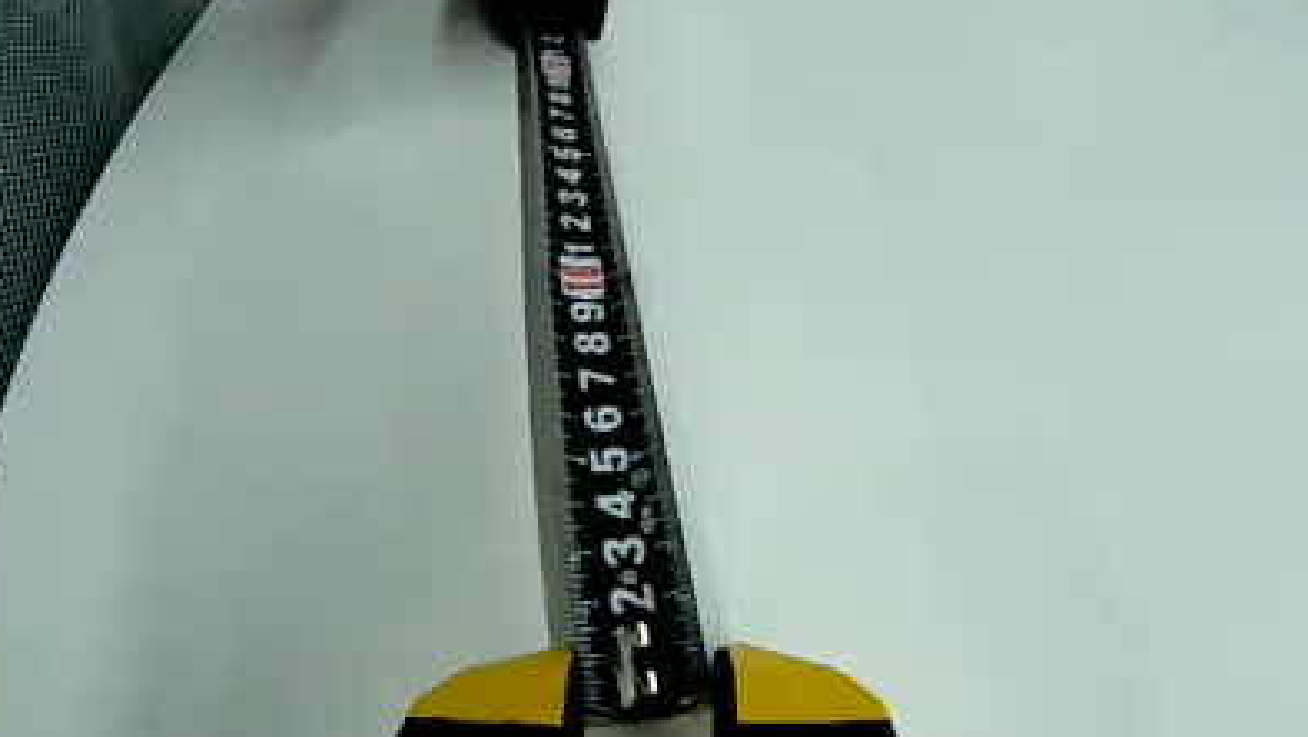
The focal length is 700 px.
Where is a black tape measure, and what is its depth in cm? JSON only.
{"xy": [639, 649], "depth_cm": 11.1}
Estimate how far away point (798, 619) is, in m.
0.132
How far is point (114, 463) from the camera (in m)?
0.142
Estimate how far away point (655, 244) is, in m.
0.196
